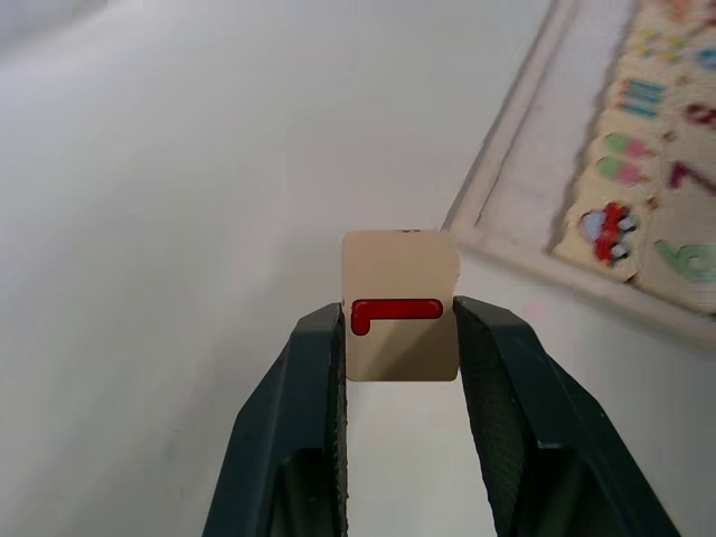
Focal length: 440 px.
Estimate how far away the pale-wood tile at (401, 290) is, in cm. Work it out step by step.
Real size ≈ 3.4 cm
Endpoints: (401, 231), (401, 379)
Size in the image = 379 - 231 = 148 px
Depth = focal length * real size / size in the image = 440 * 3.4 / 148 = 10.1 cm
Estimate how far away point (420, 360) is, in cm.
9.9
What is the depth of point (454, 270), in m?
0.101
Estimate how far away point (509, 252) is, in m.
0.162
